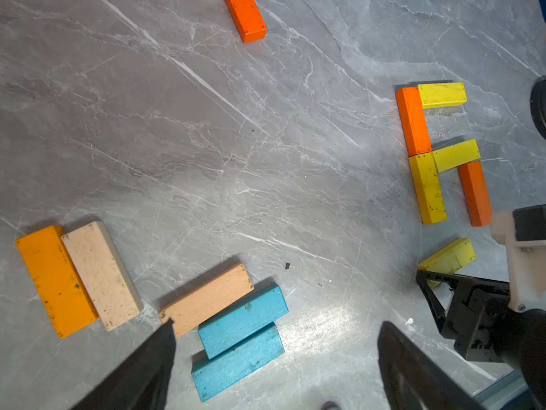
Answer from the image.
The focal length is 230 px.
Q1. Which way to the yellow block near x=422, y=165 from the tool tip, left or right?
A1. right

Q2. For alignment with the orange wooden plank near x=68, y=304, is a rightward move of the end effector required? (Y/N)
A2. N

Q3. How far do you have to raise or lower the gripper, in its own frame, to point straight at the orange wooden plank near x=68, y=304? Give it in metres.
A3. 0.074 metres down

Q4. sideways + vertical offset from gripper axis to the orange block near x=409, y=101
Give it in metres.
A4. 0.182 metres to the right, 0.061 metres up

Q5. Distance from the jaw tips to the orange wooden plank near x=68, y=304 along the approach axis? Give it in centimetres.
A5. 7.8 centimetres

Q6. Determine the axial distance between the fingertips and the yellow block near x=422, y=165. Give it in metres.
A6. 0.245 metres

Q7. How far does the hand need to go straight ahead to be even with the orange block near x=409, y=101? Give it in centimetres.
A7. 28.7 centimetres

